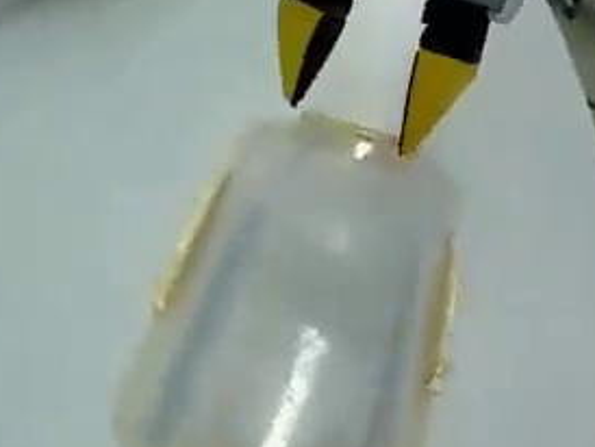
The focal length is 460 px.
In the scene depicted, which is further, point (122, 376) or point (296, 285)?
point (296, 285)

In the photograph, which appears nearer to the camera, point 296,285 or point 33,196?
point 296,285

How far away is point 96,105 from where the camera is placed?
33.3 cm

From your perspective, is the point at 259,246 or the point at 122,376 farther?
the point at 259,246

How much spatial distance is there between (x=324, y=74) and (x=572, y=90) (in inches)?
10.13

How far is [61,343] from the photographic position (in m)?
0.224

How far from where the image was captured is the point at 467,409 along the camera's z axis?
0.218 metres

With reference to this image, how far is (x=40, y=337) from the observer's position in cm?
22.4

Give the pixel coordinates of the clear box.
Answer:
(289, 324)

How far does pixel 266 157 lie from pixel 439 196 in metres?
0.119

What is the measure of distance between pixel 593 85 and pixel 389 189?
209.7 centimetres

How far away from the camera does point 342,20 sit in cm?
18.7

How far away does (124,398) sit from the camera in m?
0.211

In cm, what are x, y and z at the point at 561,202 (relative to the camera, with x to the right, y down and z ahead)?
(19.8, -1.8, 30.5)

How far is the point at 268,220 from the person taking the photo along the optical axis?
27.8 centimetres

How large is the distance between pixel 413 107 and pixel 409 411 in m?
0.148

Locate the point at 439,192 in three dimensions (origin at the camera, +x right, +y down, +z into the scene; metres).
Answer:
(0.096, -0.022, 0.300)

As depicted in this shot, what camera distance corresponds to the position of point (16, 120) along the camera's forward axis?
323 mm
